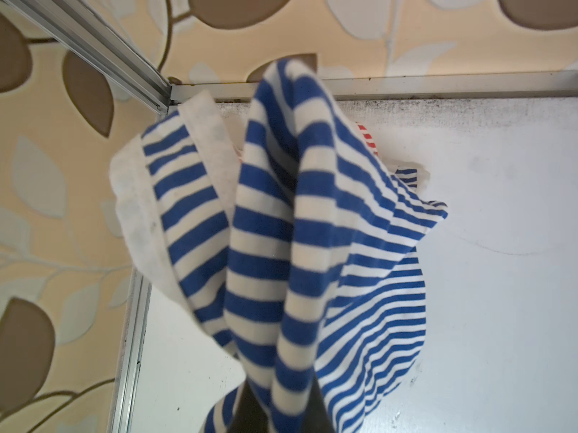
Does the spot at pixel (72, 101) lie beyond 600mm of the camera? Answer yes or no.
No.
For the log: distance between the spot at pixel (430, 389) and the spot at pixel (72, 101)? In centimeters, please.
47.9cm.
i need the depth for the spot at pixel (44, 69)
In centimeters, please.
24.0cm.
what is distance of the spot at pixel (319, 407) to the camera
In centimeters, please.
6.3cm.
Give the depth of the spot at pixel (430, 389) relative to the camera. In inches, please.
9.5in.
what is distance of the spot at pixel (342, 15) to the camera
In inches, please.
8.9in.
